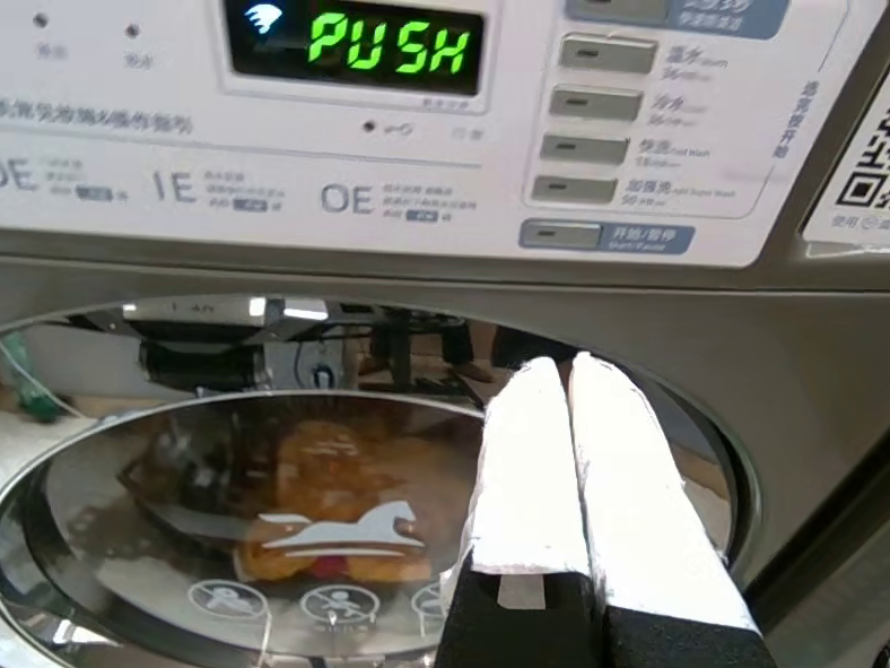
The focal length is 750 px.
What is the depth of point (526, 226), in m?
0.264
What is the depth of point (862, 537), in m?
0.533
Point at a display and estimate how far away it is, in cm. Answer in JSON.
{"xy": [324, 41], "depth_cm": 20.7}
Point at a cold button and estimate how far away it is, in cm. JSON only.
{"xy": [590, 52], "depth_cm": 21.6}
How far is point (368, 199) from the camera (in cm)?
24.8
